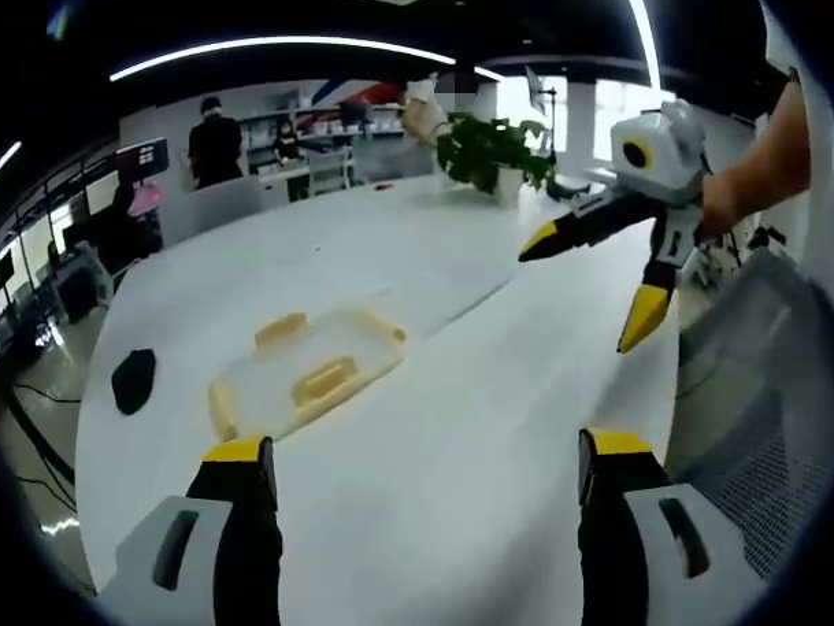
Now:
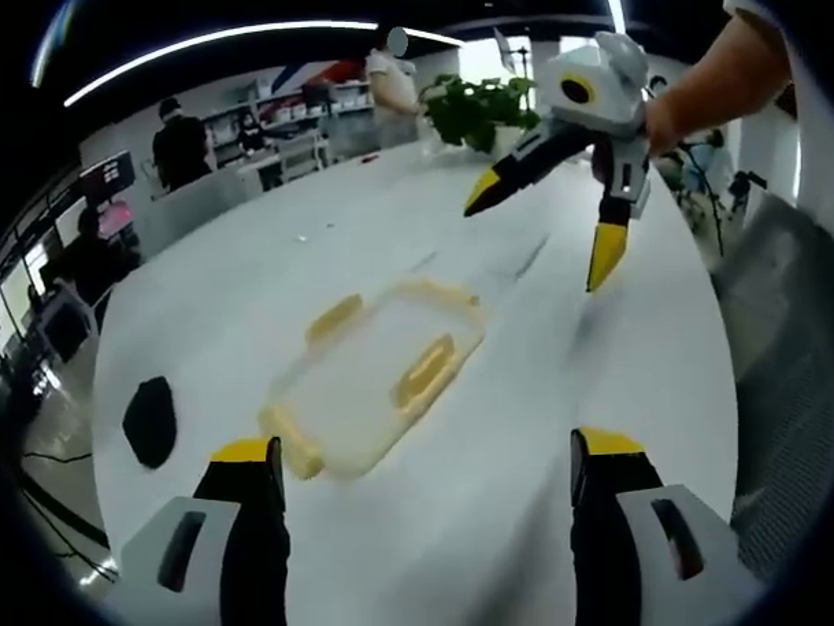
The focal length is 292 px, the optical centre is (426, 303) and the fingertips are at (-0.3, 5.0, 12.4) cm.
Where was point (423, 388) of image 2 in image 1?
[322, 395]
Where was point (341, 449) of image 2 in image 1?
[252, 427]
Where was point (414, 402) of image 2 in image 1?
[310, 404]
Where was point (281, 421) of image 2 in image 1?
[218, 398]
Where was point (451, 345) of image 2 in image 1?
[352, 366]
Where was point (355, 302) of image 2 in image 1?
[300, 318]
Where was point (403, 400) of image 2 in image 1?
[300, 400]
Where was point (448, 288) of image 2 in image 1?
[382, 319]
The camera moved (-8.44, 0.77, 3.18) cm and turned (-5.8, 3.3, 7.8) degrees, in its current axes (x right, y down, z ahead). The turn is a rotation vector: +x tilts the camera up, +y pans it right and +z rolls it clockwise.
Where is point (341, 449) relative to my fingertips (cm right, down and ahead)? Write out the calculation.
Same point in image 1: (252, 427)
Lens distortion: too large to triangulate
Depth by eye: about 16.8 cm
Right of the camera: about -5.5 cm
Down from the camera: about 9.6 cm
Offset = (right, down, depth) - fingertips = (-5.5, 9.6, 16.8) - (-0.3, 5.0, 12.4) = (-5.2, 4.6, 4.4) cm
If I closed now, would that point be between the fingertips? no
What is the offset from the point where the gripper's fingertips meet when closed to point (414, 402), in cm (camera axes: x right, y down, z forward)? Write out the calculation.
Same point in image 1: (310, 404)
Lens distortion: too large to triangulate
Depth by eye: about 17.6 cm
Right of the camera: about -0.8 cm
Down from the camera: about 6.2 cm
Offset = (right, down, depth) - fingertips = (-0.8, 6.2, 17.6) - (-0.3, 5.0, 12.4) = (-0.5, 1.2, 5.2) cm
If I closed now, would that point be between the fingertips? no
